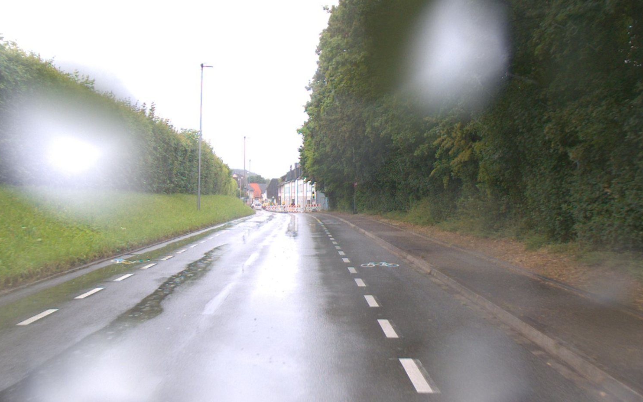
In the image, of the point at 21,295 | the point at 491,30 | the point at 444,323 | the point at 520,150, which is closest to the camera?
the point at 444,323

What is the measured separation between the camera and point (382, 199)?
3906 centimetres

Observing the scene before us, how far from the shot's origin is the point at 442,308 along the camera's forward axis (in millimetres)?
9170

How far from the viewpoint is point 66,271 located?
13328 mm

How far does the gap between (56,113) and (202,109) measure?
18.2m

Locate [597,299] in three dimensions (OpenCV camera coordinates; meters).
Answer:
(3.71, 1.26, 9.41)

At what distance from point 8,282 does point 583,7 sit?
9213mm

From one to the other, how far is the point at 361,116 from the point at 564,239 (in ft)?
66.3

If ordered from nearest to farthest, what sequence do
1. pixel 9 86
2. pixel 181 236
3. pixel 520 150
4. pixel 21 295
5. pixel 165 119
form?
1. pixel 21 295
2. pixel 520 150
3. pixel 9 86
4. pixel 181 236
5. pixel 165 119

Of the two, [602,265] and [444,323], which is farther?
[602,265]

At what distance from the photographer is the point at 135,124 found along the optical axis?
103ft

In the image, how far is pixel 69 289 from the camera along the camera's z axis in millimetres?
14029

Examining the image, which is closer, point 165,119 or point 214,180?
point 165,119

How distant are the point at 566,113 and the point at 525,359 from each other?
21.1ft

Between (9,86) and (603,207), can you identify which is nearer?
(603,207)

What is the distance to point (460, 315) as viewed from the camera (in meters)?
8.72

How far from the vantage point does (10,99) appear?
17968mm

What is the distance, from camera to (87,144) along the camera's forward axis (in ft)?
84.7

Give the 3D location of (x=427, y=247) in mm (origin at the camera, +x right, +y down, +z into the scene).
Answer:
(2735, 1144, 18086)

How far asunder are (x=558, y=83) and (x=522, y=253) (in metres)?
3.96

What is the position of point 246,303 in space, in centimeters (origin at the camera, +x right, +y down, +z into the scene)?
(-103, 134, 965)

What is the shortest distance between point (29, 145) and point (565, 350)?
16565mm

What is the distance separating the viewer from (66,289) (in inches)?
548
